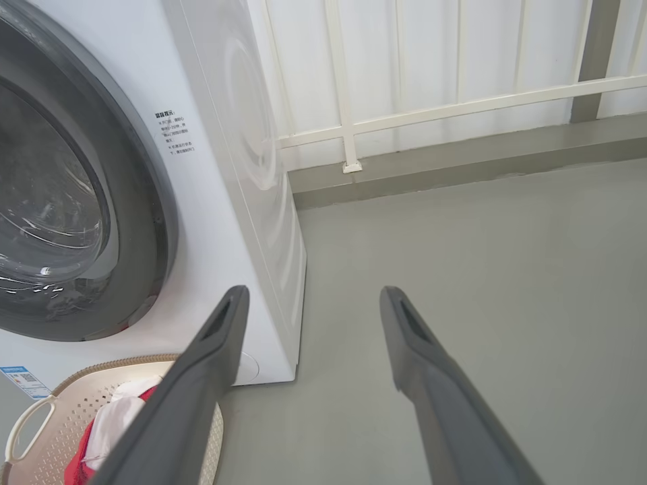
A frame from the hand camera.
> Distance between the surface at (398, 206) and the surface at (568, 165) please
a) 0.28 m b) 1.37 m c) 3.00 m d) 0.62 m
d)
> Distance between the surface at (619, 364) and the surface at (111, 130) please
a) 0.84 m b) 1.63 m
a)
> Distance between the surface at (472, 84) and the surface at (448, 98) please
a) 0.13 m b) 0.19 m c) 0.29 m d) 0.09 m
d)
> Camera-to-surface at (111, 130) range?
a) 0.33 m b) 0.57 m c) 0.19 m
a)
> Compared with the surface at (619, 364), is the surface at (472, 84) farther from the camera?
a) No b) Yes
b)
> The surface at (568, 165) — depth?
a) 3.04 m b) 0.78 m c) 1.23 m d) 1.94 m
c)
